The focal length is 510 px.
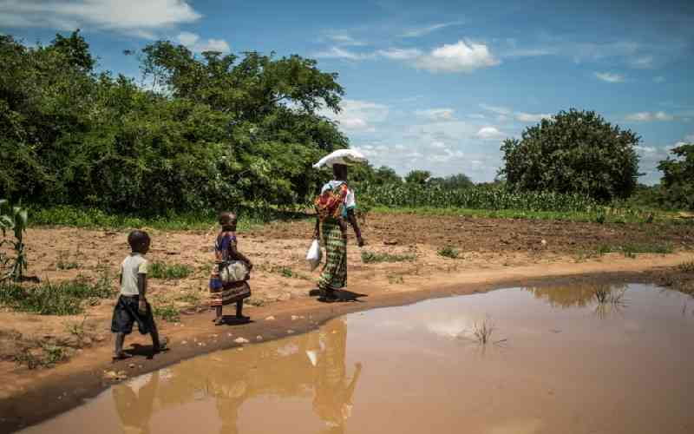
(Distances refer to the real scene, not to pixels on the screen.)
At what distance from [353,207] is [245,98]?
14146mm

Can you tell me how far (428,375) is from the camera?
4.89 m

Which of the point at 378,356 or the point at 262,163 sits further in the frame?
the point at 262,163

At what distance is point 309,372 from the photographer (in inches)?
199

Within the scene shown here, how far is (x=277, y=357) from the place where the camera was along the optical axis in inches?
212

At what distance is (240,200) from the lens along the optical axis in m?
17.1

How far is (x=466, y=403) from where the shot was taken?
14.1 feet

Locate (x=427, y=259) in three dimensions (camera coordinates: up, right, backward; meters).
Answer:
(-0.94, 1.80, -11.50)

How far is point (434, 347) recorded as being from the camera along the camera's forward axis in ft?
18.8

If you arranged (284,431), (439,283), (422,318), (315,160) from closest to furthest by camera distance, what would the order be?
(284,431) → (422,318) → (439,283) → (315,160)

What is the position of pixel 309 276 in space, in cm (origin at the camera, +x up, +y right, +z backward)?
(-106, -67, -915)

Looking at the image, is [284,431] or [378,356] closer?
[284,431]

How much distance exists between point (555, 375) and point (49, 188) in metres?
12.7

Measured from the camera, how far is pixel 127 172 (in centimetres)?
1423

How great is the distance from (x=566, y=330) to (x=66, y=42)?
37722mm

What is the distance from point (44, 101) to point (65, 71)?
3922mm

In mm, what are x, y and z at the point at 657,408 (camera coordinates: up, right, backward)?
(-1593, 2589, -4277)

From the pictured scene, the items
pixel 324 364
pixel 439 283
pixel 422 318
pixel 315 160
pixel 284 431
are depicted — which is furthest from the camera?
pixel 315 160

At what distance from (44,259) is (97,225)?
14.7 feet

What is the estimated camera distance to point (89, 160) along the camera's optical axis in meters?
13.8

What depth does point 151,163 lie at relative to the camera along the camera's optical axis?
578 inches

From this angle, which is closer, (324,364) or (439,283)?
(324,364)

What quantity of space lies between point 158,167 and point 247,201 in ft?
12.7
